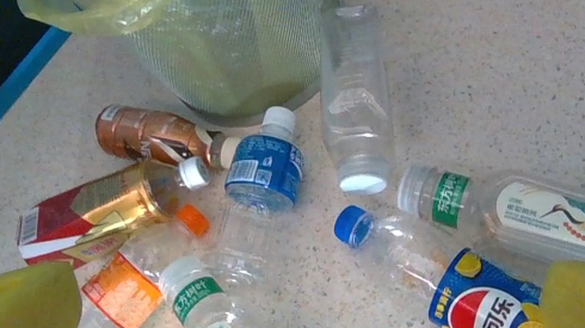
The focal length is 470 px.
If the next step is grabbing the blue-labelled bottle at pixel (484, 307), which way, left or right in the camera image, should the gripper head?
Right
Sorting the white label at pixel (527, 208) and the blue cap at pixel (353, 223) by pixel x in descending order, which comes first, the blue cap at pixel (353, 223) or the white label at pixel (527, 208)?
The white label
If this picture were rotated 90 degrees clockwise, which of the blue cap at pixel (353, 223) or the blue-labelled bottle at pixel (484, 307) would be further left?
The blue-labelled bottle
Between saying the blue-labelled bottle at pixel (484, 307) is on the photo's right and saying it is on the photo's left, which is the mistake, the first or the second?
The second
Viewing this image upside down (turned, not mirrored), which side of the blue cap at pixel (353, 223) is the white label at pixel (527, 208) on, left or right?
Left
